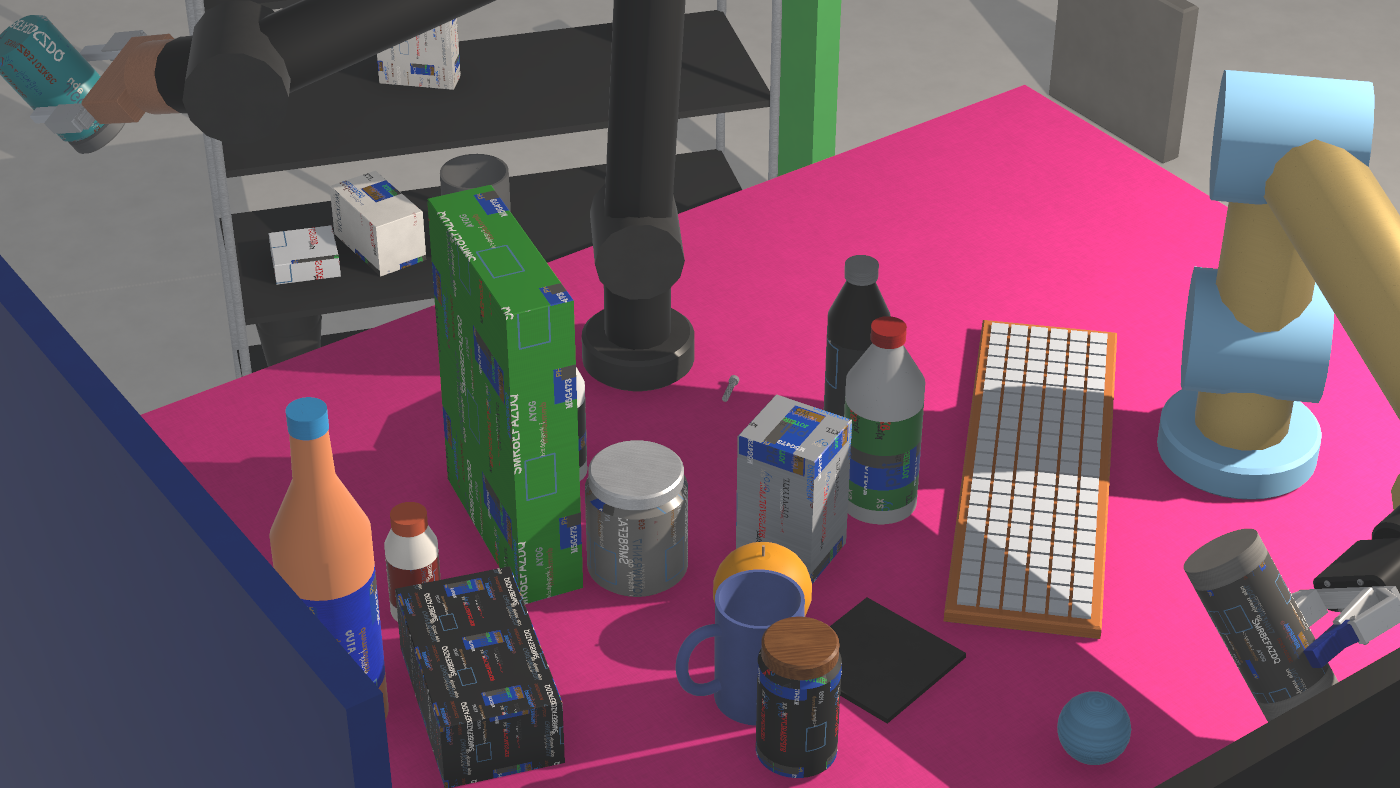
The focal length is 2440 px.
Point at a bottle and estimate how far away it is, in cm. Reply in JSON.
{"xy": [1257, 620], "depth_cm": 168.0}
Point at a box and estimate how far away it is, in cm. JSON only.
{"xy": [508, 390], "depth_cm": 192.6}
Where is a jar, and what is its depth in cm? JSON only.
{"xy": [51, 75], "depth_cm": 207.7}
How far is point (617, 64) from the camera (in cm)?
213.2
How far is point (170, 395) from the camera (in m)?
3.468
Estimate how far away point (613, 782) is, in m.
1.890
